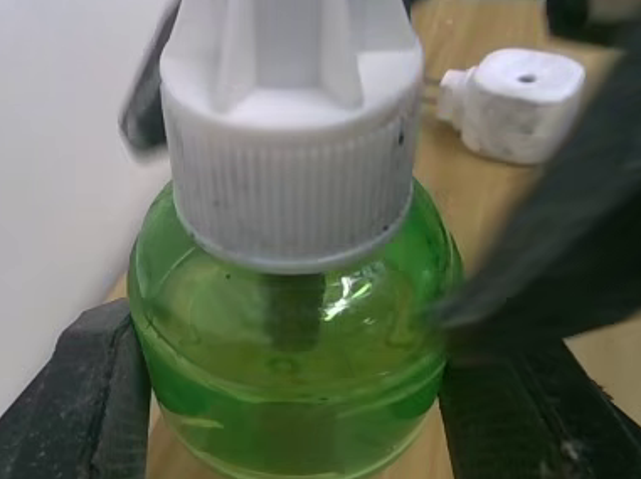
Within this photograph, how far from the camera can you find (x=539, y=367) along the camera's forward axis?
72 mm

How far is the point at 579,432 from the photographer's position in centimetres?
6.5

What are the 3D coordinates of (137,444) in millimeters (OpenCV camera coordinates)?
(-22, 24, 76)

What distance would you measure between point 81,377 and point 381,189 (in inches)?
1.48

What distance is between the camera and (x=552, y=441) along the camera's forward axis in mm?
65

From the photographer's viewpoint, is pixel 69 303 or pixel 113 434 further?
pixel 69 303

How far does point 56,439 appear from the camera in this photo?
61mm

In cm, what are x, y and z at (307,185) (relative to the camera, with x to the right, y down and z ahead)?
(-0.1, -0.5, 6.0)

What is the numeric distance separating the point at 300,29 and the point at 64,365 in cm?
4.4

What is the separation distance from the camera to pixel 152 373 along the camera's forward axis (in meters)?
0.08

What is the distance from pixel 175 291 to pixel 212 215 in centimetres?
1.4

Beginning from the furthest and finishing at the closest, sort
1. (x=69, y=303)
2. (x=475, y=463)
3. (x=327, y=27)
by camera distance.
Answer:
(x=69, y=303) > (x=475, y=463) > (x=327, y=27)

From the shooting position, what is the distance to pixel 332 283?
6.8 centimetres

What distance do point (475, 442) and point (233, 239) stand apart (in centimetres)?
4.0

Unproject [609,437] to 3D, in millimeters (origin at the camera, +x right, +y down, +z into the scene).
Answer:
(27, 19, 65)

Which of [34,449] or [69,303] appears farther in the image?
[69,303]

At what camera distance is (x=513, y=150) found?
1.271ft

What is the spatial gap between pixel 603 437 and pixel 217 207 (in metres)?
0.04

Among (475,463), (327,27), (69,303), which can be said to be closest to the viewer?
(327,27)

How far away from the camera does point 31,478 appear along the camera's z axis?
0.187ft

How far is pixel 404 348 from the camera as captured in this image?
7.4 centimetres
